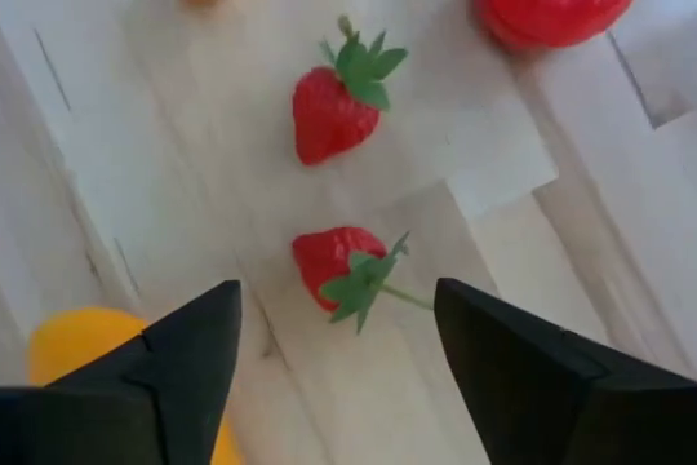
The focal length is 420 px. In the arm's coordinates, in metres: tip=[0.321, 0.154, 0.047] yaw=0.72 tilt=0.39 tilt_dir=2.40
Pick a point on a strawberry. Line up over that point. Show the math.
Strawberry: at (343, 273)
Spot straight below the gripper: (345, 288)
Offset right in the image ≈ -0.001 m
Offset up in the image ≈ 0.005 m
Image right, in the arm's axes = (cos(yaw), sin(yaw)) = (cos(0.72), sin(0.72)) = (0.752, 0.659)
Image up, in the arm's axes = (-sin(yaw), cos(yaw)) = (-0.659, 0.752)
Move = offset right × image right + offset up × image up = -0.001 × (0.752, 0.659) + 0.005 × (-0.659, 0.752) = (-0.004, 0.003) m
New position = tip + move = (0.321, 0.154) + (-0.004, 0.003) = (0.317, 0.157) m
Length of the move = √((-0.004)² + 0.003²) = 0.005 m
Already lined up (within 0.02 m)? 0.005 < 0.02, so yes
